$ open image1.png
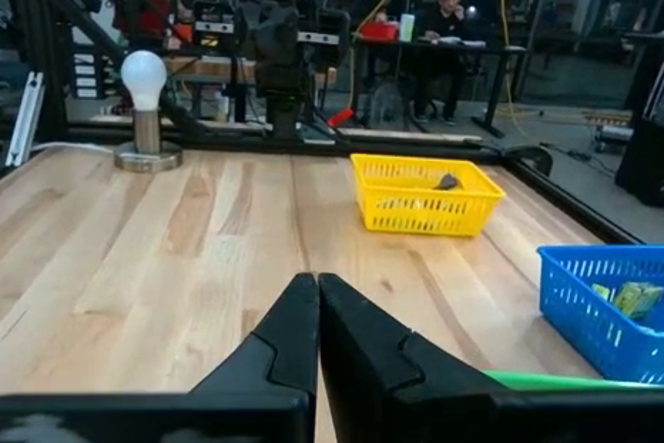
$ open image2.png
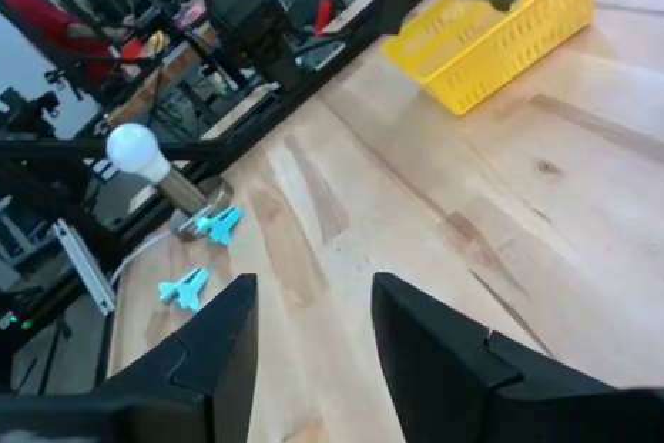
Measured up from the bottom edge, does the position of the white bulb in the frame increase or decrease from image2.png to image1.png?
increase
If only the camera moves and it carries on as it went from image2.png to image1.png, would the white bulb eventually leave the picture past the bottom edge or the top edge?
the top edge
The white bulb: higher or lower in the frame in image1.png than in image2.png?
higher
